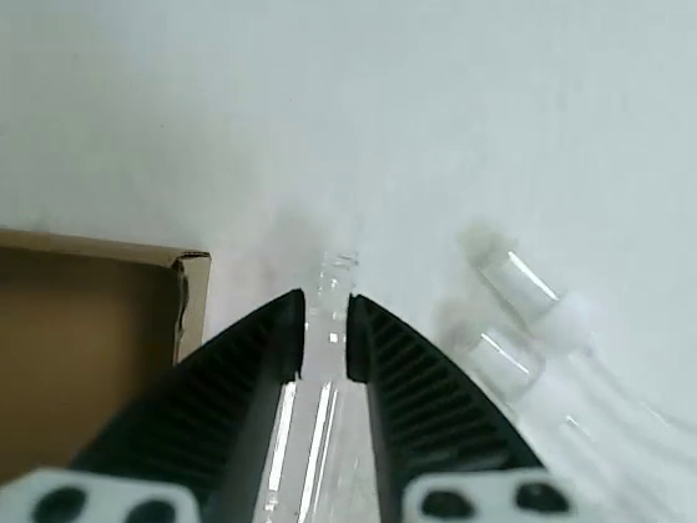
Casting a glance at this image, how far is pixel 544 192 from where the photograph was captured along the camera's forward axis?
0.739ft

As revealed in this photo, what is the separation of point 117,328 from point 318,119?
4.33 inches

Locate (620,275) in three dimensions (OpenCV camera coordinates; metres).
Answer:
(0.107, 0.005, 0.225)

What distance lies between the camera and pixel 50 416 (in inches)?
8.00

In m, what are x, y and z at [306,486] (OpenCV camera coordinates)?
(-0.016, 0.084, 0.211)

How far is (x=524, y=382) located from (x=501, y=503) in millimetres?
138

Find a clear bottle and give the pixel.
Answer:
(334, 280)

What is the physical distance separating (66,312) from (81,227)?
32mm

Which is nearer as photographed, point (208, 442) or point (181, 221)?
point (208, 442)

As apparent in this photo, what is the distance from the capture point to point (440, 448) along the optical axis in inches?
3.60

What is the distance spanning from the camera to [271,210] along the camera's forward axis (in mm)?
217

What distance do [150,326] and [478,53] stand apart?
167 millimetres

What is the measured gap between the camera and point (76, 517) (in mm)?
72

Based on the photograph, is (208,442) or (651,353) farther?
(651,353)

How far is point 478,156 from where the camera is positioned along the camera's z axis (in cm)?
22.4

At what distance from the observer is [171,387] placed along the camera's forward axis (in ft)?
0.339

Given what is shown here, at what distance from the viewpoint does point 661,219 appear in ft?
0.749
